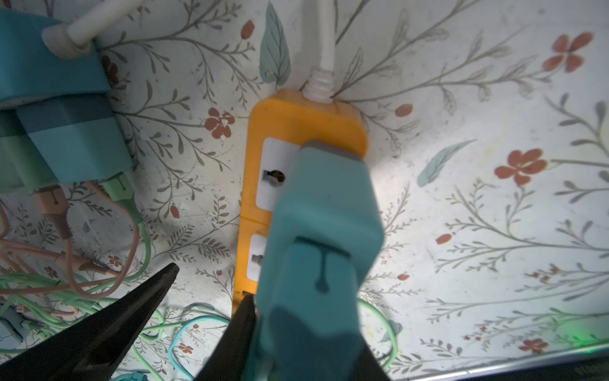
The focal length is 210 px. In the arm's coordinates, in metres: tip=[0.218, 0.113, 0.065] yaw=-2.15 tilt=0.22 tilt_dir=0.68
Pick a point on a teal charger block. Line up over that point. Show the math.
Teal charger block: pixel (81, 74)
Going straight down, the gripper lands at: (314, 231)
Offset right in the image ≈ -0.125 m
Offset up in the image ≈ 0.089 m
Image right, in the arm's axes = (cos(yaw), sin(yaw)) = (cos(-2.15), sin(-2.15)) = (-0.547, -0.837)
Image up, in the arm's axes = (-sin(yaw), cos(yaw)) = (0.837, -0.547)
Move = offset right × image right + offset up × image up = -0.125 × (-0.547, -0.837) + 0.089 × (0.837, -0.547) = (0.143, 0.056) m
Goal = tip + move = (0.218, 0.113) + (0.143, 0.056) = (0.361, 0.169) m
Length of the move = √(0.143² + 0.056²) = 0.154 m
Already lined up (within 0.02 m)? 0.154 ≥ 0.02, so no
